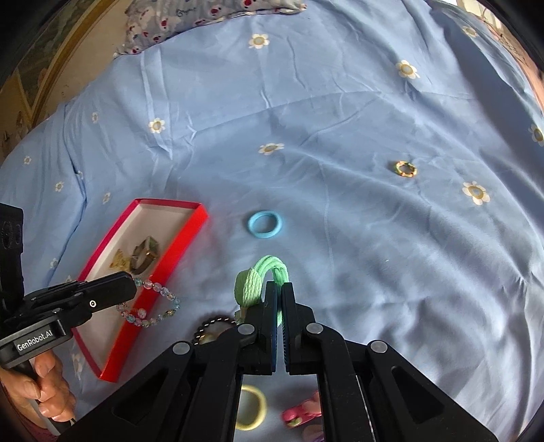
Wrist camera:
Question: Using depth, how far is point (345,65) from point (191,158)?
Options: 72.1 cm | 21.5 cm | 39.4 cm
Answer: 39.4 cm

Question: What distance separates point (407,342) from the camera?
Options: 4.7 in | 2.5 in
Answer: 4.7 in

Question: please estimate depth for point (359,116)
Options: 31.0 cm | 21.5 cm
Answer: 31.0 cm

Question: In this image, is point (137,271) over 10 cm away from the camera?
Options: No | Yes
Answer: Yes

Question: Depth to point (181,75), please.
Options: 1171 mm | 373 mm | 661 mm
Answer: 373 mm

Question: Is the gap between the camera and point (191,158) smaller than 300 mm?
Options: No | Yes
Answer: No

